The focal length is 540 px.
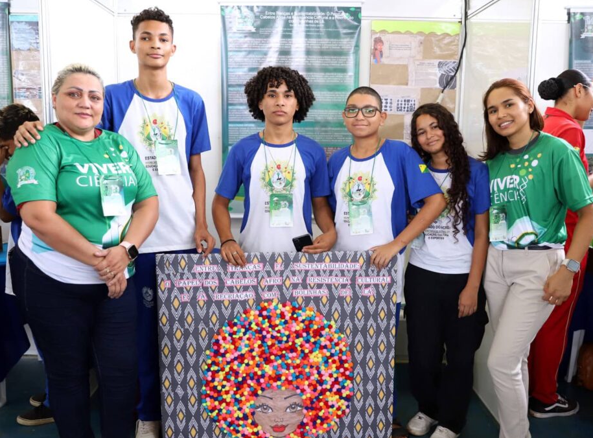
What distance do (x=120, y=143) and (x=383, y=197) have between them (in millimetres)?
1122

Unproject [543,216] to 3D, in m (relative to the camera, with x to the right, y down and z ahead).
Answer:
(0.96, -0.01, 2.12)

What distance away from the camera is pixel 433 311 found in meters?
2.41

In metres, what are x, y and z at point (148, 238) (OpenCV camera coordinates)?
(-0.66, 0.09, 2.40)

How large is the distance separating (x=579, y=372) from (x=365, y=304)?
1.78 meters

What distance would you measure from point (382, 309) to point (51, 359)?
134 centimetres

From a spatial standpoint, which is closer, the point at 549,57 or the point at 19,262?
the point at 19,262

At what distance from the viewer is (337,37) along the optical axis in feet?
11.1

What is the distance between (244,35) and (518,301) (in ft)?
7.38

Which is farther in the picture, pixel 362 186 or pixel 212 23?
pixel 212 23

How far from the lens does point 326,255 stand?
2293 millimetres

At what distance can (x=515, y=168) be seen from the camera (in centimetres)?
217

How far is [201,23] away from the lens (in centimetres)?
338

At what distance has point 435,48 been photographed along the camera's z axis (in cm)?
343

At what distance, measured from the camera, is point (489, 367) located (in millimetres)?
2195

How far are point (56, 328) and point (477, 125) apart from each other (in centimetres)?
237

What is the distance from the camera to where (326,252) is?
7.55ft

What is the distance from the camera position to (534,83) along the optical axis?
2599 millimetres

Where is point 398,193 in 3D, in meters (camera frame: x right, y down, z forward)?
(0.45, -0.11, 2.41)

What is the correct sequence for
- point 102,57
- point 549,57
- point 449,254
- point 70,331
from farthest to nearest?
point 549,57
point 102,57
point 449,254
point 70,331

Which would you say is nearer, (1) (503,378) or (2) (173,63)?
(1) (503,378)

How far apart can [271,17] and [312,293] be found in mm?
1891

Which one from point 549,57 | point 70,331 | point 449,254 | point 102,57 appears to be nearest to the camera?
point 70,331
